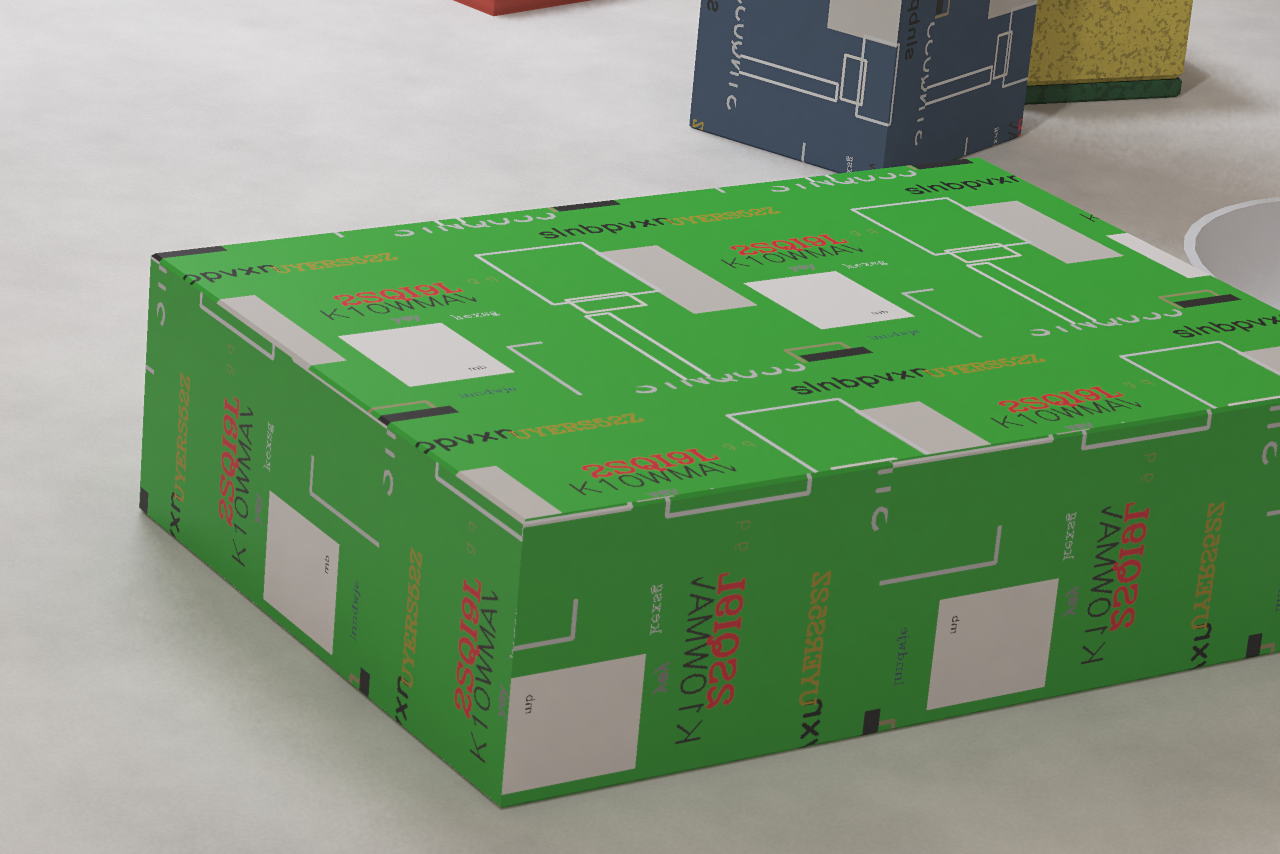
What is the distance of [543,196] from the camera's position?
48.14 inches

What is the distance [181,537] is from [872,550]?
17.2 centimetres

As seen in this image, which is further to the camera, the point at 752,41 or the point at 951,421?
the point at 752,41

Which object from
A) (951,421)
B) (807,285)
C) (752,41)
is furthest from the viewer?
(752,41)

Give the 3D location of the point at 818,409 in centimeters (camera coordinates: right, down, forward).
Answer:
(3.8, -0.4, 90.5)

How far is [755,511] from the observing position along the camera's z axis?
865 mm

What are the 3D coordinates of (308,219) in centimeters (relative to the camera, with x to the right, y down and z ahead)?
(-9.2, -5.8, 118.6)

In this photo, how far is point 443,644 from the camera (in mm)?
868

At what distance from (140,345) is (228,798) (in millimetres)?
255

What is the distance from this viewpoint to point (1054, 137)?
51.95 inches

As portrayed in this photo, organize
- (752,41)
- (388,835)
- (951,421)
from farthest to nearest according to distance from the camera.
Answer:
1. (752,41)
2. (951,421)
3. (388,835)

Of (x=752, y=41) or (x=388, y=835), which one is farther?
(x=752, y=41)

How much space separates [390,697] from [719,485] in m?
0.087

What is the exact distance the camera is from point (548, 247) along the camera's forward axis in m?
0.987

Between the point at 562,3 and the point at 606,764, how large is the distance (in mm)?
582

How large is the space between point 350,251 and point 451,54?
1.254 ft

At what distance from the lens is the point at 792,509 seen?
0.870 meters

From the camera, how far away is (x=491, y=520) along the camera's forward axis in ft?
2.771

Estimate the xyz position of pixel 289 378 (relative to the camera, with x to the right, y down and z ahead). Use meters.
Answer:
(-0.075, -0.010, 0.911)

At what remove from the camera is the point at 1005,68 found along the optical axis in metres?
1.296

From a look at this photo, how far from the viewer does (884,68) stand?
1246 mm

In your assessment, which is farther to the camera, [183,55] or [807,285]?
[183,55]

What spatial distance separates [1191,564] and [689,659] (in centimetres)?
13.2
